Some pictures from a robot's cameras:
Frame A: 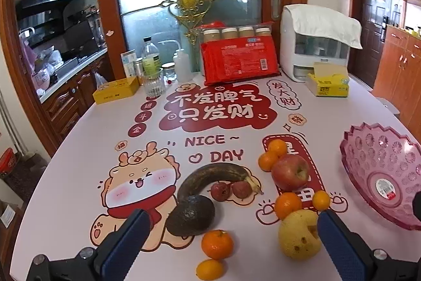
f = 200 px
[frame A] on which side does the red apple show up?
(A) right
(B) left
(A)

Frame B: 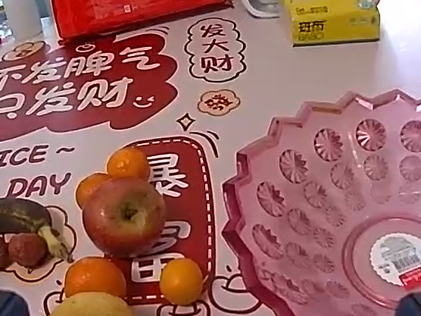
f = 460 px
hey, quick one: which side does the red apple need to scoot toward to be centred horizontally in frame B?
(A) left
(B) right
(B)

